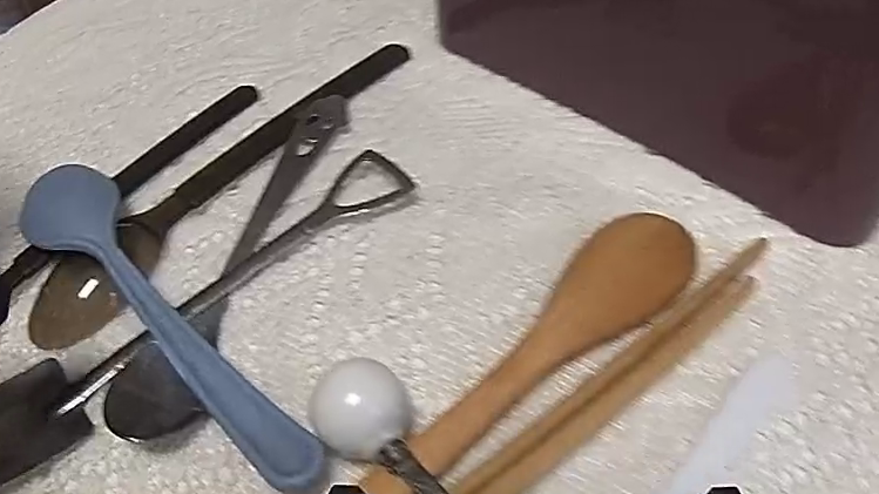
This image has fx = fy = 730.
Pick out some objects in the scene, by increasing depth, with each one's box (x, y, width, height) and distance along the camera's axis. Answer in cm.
1. metal spoon: [103, 96, 244, 346]; 15.6 cm
2. shovel-shaped metal spoon: [21, 164, 305, 330]; 17.7 cm

